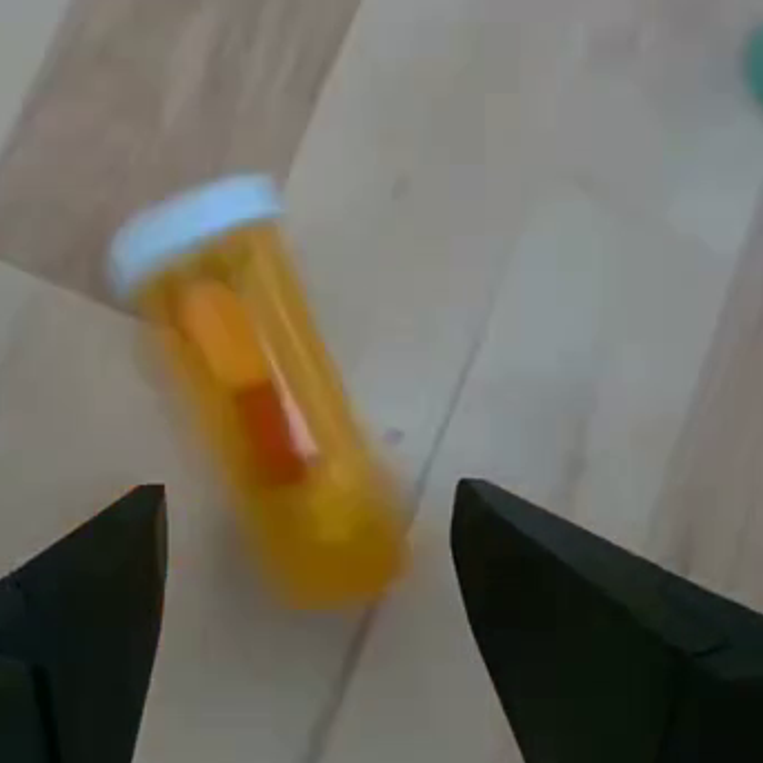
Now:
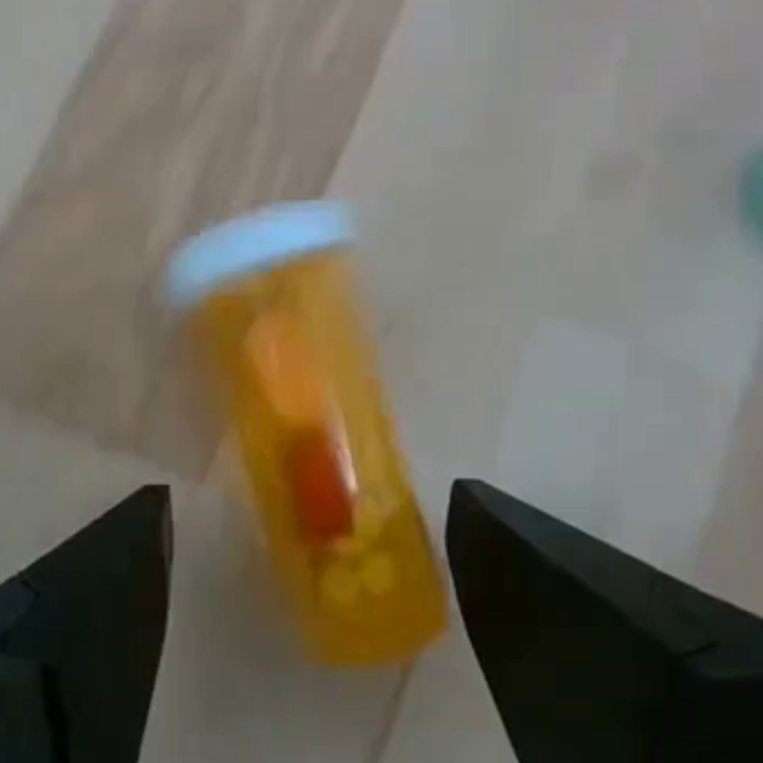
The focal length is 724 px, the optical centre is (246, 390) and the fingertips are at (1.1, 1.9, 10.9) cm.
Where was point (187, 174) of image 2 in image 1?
[198, 55]
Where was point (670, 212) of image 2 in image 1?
[673, 87]
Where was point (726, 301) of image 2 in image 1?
[725, 171]
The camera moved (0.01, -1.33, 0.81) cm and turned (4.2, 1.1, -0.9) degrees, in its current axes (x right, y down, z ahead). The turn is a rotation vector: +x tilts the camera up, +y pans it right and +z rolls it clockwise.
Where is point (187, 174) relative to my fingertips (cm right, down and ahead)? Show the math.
In image 1: (198, 55)
Lens distortion: small
Without the rotation = (198, 55) rotated by (-4.2, -1.1, 0.9) degrees = (190, 116)
Shift in y = 116 - 174 = -58 px
Pixels from centre = 116 - 390 = -274 px
Depth = (focal length * move down - pixels from centre * move ahead) / shift = (724 * (-1.33) - (-274) * 0.81) / (-58) = (-962.92 - (-221.94)) / (-58) = -740.98 / (-58) = 12.8 cm
Right of the camera = (x - centre x) * depth / focal length = (187 - 246) * 12.8 / 724 = -1.0 cm
Down from the camera = (y - centre y) * depth / focal length = (174 - 390) * 12.8 / 724 = -3.8 cm
Offset = (right, down, depth) - fingertips = (-1.0, -3.8, 12.8) - (1.1, 1.9, 10.9) = (-2.1, -5.7, 1.9) cm
Between the fingers? no
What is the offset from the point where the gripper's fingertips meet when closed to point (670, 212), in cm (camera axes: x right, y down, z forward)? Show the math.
In image 1: (673, 87)
Lens distortion: small
Without the rotation = (673, 87) rotated by (-4.2, -1.1, 0.9) degrees = (648, 157)
Shift in y = 157 - 212 = -55 px
Pixels from centre = 157 - 390 = -233 px
Depth = (focal length * move down - pixels from centre * move ahead) / shift = (724 * (-1.33) - (-233) * 0.81) / (-55) = (-962.92 - (-188.73)) / (-55) = -774.19 / (-55) = 14.1 cm
Right of the camera = (x - centre x) * depth / focal length = (670 - 246) * 14.1 / 724 = 8.3 cm
Down from the camera = (y - centre y) * depth / focal length = (212 - 390) * 14.1 / 724 = -3.5 cm
Offset = (right, down, depth) - fingertips = (8.3, -3.5, 14.1) - (1.1, 1.9, 10.9) = (7.2, -5.4, 3.2) cm
Between the fingers? no
